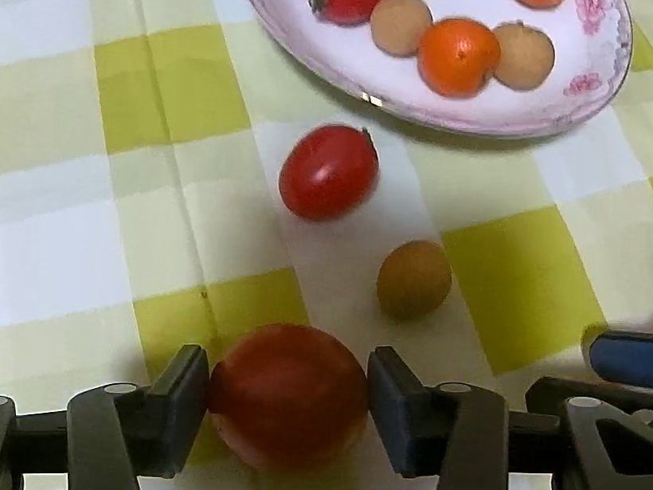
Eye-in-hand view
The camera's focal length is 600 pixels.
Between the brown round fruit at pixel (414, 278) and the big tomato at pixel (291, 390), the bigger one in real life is the big tomato.
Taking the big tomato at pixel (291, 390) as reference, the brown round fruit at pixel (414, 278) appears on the right side in the photo.
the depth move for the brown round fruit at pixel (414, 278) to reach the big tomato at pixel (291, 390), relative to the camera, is closer
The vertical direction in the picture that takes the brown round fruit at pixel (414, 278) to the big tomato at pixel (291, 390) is down.
